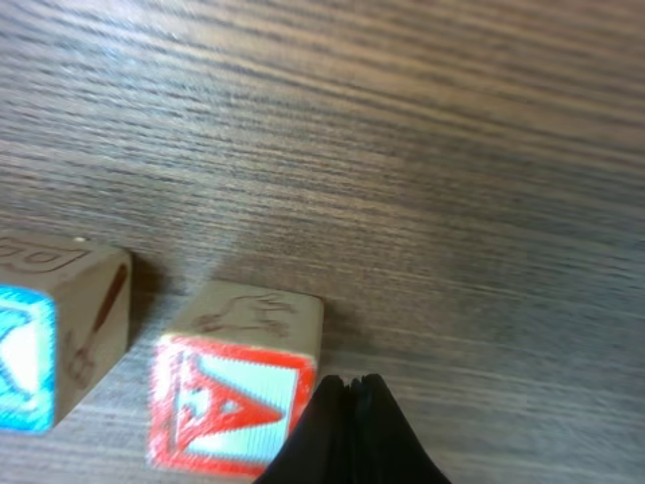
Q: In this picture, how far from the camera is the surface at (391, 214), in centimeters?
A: About 10.4 centimeters.
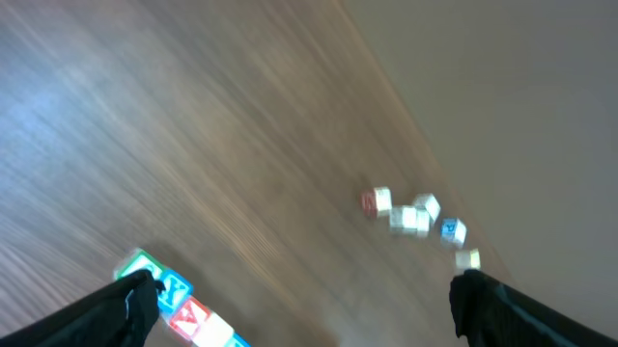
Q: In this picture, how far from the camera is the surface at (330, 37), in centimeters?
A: About 46.9 centimeters.
